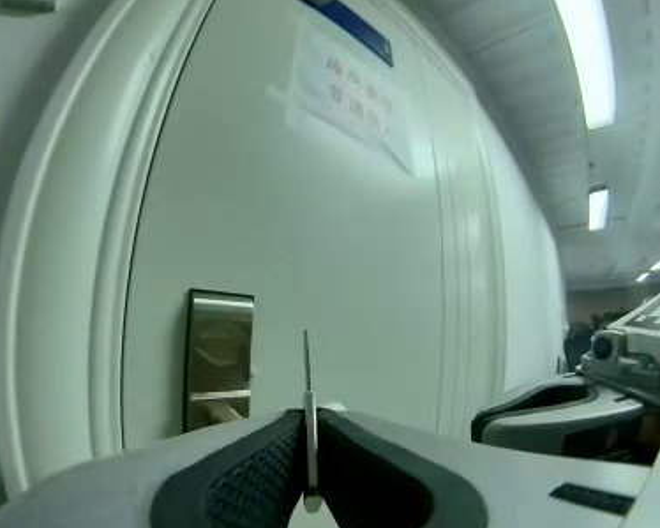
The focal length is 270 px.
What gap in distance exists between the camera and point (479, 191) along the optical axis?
32.41 inches

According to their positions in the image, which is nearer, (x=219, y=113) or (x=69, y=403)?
(x=69, y=403)

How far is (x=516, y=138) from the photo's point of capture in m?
1.760

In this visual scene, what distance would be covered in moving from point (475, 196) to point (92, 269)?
922 mm

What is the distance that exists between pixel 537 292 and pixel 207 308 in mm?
1850

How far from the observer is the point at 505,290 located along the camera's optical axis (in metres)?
0.843

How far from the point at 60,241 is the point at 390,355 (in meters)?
0.454

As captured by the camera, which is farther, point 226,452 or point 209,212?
point 209,212

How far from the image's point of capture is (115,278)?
191mm

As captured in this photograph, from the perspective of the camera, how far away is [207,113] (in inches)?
10.68

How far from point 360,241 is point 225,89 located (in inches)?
11.17

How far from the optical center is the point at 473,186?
2.616ft

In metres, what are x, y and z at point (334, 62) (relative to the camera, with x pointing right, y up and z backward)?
(0.016, 0.376, -0.439)

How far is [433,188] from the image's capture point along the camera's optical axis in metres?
0.602

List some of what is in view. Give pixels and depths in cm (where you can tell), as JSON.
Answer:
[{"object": "white door", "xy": [327, 233], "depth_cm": 36.7}, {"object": "lock plate", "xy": [219, 357], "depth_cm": 24.0}, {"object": "thin metal key", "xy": [307, 373]}]

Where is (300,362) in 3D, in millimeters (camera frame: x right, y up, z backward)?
(-34, -121, -312)

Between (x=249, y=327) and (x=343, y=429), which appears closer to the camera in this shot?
(x=343, y=429)

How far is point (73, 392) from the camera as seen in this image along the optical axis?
0.476ft
